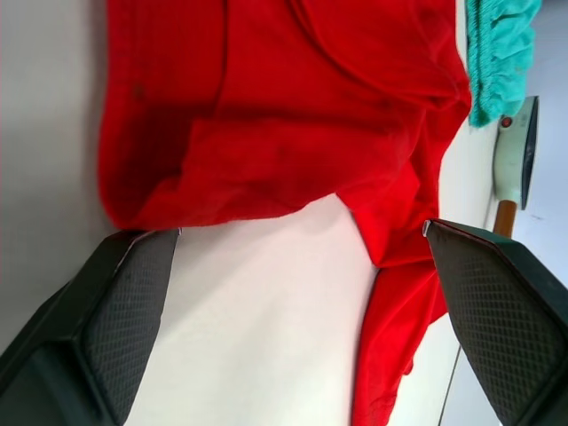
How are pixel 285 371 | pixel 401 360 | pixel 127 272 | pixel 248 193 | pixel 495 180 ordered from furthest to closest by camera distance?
pixel 495 180, pixel 401 360, pixel 285 371, pixel 248 193, pixel 127 272

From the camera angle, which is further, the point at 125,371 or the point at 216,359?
the point at 216,359

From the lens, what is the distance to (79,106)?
0.072 meters

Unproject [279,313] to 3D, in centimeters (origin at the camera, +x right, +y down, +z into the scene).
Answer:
(-0.2, 4.2, 14.1)

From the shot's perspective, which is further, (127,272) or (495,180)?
(495,180)

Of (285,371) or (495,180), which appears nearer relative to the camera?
(285,371)

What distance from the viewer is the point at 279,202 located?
106 millimetres

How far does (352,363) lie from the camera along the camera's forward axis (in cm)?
21.6

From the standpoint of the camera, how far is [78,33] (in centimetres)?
7.0

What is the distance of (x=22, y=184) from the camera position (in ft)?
0.217

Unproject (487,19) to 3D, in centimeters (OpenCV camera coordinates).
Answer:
(18.1, -17.0, 30.5)

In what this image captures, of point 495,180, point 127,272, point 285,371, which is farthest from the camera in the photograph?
point 495,180

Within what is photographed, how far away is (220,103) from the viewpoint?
0.088 metres

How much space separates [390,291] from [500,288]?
16.6cm

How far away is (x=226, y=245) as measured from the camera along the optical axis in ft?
0.366

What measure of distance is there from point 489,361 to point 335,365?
0.458 feet

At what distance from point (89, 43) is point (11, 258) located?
4.6 cm

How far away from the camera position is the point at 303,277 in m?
0.154

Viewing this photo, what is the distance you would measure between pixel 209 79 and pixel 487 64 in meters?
0.335

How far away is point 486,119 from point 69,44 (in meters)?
0.377

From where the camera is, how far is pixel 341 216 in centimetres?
18.1

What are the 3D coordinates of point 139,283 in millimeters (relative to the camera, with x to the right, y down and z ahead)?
(-29, 15, 70)
